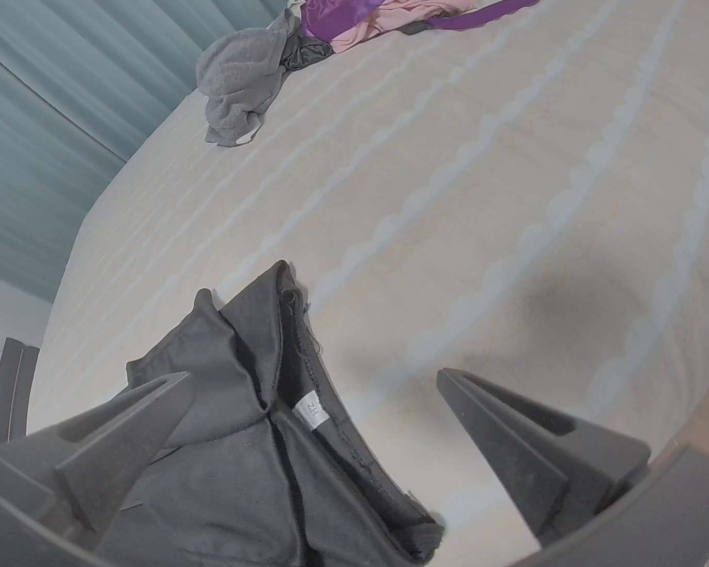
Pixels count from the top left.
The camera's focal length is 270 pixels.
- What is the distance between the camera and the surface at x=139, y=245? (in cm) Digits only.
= 37.1
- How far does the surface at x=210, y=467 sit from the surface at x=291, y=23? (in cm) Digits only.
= 62.7
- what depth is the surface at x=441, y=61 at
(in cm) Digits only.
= 22.4
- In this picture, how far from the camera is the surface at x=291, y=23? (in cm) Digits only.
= 33.7
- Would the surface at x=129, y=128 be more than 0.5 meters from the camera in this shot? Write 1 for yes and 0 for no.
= 1
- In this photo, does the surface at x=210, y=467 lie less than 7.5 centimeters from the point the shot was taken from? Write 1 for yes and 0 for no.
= 0
